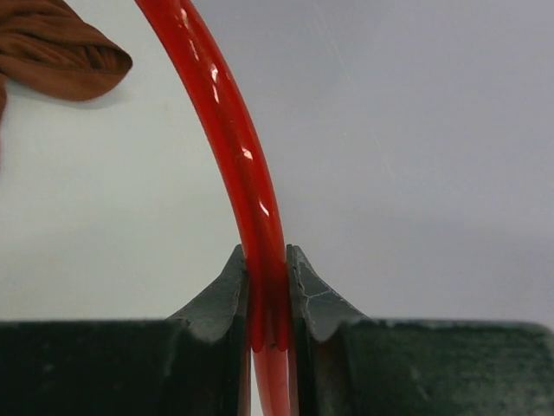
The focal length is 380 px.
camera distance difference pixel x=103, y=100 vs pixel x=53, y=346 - 44 centimeters
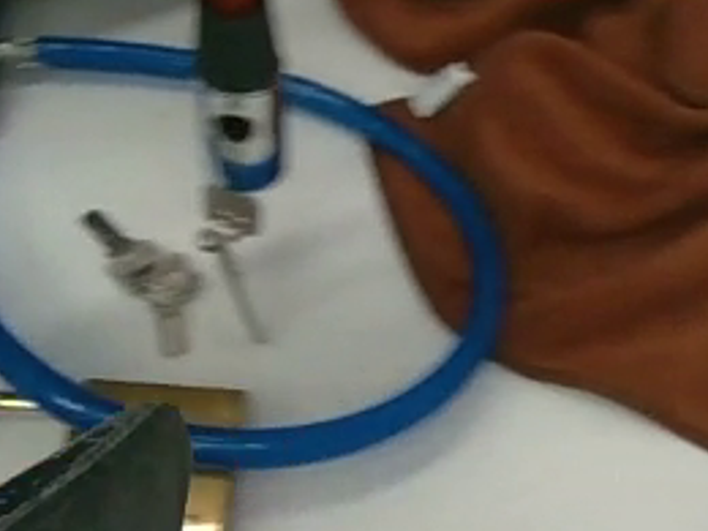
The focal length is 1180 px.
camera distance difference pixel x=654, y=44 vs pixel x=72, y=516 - 35 centimeters
